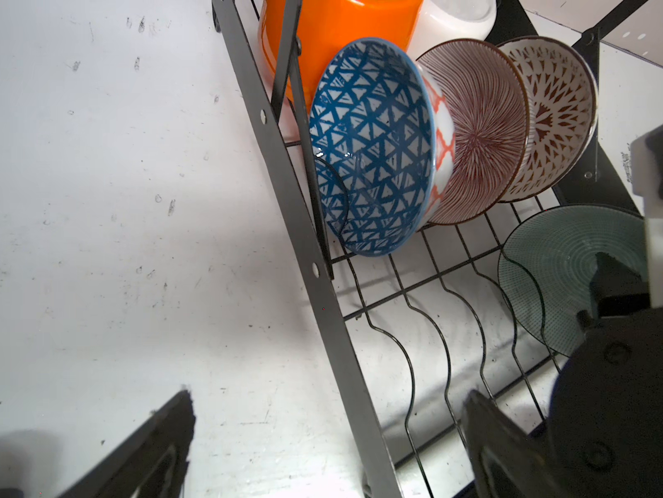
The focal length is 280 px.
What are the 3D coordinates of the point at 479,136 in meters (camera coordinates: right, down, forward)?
(0.111, -0.079, 0.209)

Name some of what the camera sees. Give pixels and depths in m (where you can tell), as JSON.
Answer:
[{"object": "ribbed teal bowl", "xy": [554, 267], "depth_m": 0.235}, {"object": "black wire dish rack", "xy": [318, 276]}]

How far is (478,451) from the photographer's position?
0.286 ft

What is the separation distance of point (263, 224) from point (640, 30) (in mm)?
721

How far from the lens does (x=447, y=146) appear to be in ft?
0.435

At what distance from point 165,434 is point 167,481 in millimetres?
14

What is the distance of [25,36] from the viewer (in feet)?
0.646

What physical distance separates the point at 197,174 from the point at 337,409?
190 mm

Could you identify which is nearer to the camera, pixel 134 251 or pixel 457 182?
pixel 134 251

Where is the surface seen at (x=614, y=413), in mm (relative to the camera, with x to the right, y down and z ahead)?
(76, 41, 77)

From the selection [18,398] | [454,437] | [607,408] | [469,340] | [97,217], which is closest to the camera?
[607,408]

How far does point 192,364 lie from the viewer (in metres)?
0.179

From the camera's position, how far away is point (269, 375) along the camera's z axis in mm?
191

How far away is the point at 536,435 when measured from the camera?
0.226 metres

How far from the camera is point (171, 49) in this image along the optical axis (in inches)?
9.01

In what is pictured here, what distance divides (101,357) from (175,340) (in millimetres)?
40

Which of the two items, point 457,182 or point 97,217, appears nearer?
point 97,217

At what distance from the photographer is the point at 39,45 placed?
0.198 meters
